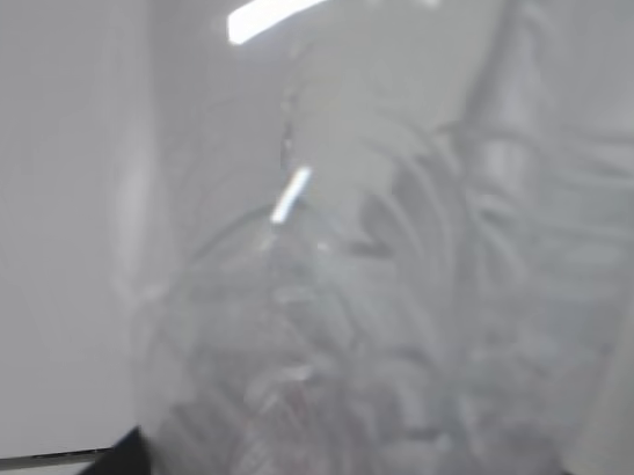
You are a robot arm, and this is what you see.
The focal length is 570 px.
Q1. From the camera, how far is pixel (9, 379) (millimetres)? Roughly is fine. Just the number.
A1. 302

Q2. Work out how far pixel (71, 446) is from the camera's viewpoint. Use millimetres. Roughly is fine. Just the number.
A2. 303

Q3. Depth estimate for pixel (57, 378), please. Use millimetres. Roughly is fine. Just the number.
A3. 301

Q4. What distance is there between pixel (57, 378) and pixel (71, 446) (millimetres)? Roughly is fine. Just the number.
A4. 37

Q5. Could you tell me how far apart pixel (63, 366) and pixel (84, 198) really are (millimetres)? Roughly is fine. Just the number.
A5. 89

